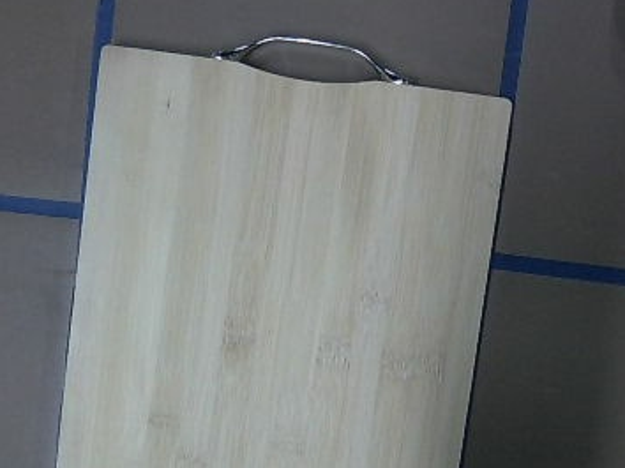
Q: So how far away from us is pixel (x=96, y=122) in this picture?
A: 49.2 cm.
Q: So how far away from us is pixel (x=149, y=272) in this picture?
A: 49.3 cm.
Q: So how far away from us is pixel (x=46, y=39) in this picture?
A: 49.9 cm.
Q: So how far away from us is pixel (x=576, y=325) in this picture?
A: 47.5 cm.
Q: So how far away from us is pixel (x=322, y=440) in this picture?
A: 48.8 cm.
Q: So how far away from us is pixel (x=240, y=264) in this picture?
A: 48.7 cm.
